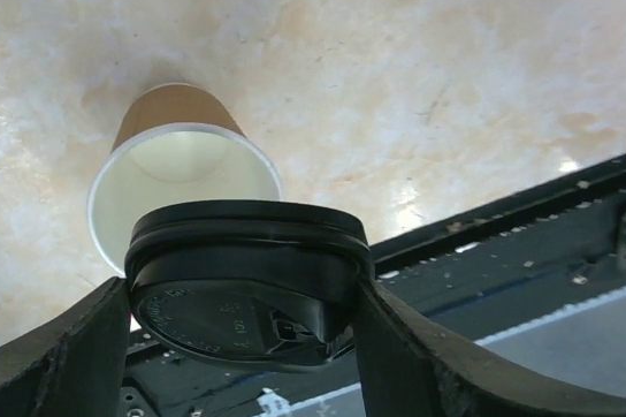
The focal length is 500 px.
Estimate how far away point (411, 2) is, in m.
0.275
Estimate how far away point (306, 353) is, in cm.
15.0
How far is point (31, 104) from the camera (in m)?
0.273
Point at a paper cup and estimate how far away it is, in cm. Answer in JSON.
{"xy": [184, 159], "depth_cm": 30.8}
